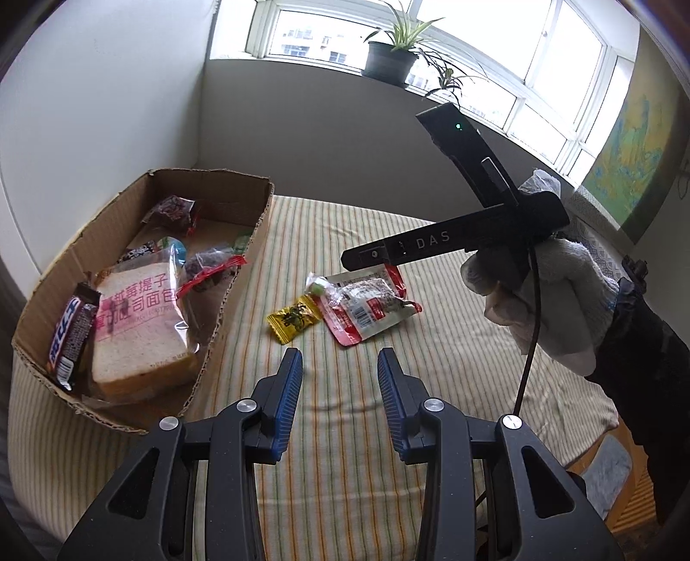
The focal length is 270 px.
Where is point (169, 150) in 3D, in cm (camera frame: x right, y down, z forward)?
(-38.6, -30.6, 45.0)

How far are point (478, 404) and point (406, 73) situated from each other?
2.610 feet

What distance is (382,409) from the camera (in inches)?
7.49

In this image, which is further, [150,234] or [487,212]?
[150,234]

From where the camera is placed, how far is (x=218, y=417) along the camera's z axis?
6.9 centimetres

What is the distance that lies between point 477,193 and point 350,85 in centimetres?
63.0

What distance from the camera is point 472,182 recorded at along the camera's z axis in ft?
0.477

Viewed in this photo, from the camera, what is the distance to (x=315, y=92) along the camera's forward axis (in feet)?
1.847

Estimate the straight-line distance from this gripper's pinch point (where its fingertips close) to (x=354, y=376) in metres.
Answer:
0.085

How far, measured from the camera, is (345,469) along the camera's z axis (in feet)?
0.500

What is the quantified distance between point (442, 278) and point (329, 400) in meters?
0.219

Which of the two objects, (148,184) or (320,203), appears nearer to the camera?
(148,184)

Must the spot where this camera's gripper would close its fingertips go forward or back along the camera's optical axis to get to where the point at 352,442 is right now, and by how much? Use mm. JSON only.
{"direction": "forward", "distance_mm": 37}

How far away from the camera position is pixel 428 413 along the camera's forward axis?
0.236ft

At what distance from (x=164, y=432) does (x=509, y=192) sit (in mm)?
193

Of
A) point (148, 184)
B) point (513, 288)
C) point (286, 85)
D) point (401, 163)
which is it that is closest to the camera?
point (513, 288)

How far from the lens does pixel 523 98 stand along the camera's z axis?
43.27 inches

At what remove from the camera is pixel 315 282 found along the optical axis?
0.259 meters

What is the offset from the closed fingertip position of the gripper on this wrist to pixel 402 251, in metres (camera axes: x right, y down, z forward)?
(0.040, -0.057, 0.035)

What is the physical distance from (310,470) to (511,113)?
80.21 inches

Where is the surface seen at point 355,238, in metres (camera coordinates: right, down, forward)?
(0.020, -0.060, 0.331)

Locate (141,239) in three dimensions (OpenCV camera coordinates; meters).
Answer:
(-0.225, -0.053, 0.235)

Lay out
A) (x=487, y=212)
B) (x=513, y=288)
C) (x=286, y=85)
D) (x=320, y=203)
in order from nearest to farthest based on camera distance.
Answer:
(x=487, y=212) < (x=513, y=288) < (x=320, y=203) < (x=286, y=85)

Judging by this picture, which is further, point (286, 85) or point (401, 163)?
point (401, 163)

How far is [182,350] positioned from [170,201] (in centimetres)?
18.6

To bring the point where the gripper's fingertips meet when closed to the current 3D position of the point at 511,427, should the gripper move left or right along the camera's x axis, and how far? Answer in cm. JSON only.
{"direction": "right", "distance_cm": 5.2}

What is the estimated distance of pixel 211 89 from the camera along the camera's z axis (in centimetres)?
50.3
